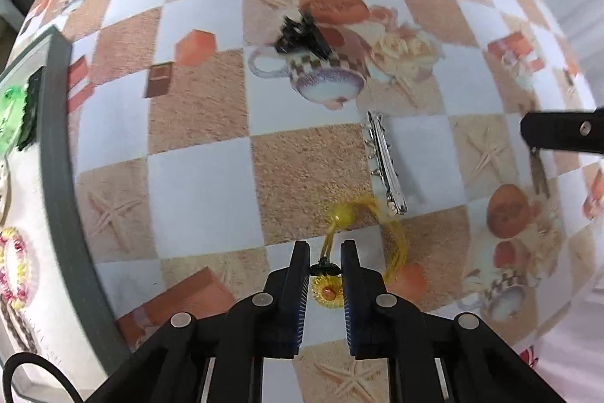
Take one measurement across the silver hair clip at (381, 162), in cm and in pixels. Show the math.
Real size ≈ 6.4 cm
Opposite edges: (367, 112), (396, 214)
Size in pixels = √((396 − 367)² + (214 − 112)²) = 106 px
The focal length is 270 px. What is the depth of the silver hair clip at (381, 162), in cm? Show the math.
Depth = focal length × real size ÷ size in pixels = 270 × 6.4 ÷ 106 = 16.3 cm
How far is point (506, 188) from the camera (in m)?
0.17
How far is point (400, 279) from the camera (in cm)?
15.0
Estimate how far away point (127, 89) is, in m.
0.14
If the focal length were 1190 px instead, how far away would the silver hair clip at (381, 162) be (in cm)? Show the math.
Depth = focal length × real size ÷ size in pixels = 1190 × 6.4 ÷ 106 = 71.8 cm
